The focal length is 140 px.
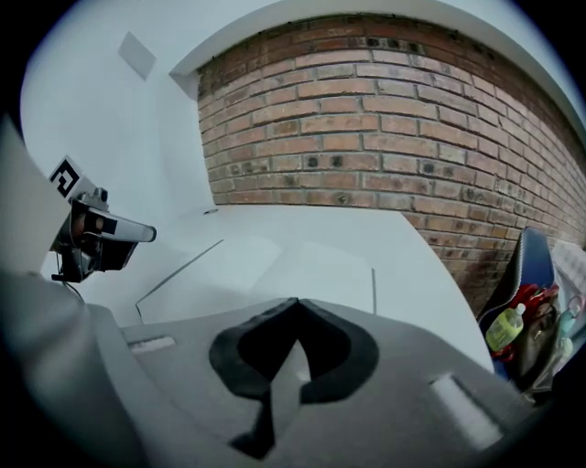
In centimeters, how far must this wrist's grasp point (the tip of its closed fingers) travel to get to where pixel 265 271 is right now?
10.6

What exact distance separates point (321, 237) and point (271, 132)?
39.9cm

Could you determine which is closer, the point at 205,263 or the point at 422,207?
the point at 205,263

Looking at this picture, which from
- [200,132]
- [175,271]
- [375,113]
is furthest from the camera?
[200,132]

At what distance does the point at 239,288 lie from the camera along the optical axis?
0.575 ft

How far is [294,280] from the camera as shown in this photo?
18.6cm

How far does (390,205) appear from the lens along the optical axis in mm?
400

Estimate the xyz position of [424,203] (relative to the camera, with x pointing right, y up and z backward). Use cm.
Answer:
(41.9, 9.3, -35.4)

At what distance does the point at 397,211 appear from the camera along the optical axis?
398 millimetres

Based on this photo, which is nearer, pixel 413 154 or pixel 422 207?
pixel 413 154

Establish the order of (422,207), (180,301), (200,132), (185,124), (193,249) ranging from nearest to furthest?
(180,301) < (193,249) < (422,207) < (185,124) < (200,132)

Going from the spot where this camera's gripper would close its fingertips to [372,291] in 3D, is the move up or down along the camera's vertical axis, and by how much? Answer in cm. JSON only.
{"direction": "down", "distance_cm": 2.2}

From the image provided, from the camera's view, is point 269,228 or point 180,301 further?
point 269,228

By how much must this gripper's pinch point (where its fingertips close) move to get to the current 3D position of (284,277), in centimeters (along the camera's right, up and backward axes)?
(-1.0, -1.2, -8.5)

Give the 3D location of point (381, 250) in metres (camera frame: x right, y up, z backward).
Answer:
(0.154, -0.035, -0.227)

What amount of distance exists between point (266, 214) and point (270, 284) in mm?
298

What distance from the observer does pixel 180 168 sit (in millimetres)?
467

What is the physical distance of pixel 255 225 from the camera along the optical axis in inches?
14.46

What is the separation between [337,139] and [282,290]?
16.99 inches

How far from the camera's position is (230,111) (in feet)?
1.367

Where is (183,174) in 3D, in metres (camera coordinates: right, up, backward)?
(-0.490, 0.251, -0.484)

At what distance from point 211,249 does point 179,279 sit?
0.301ft

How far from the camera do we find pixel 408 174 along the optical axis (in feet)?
1.111

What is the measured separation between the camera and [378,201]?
408 mm

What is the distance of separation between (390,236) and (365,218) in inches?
4.23

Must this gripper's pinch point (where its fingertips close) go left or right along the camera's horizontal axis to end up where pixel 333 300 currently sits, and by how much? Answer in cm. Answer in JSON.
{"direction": "right", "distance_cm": 5.1}

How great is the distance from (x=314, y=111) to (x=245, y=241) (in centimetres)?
42.9
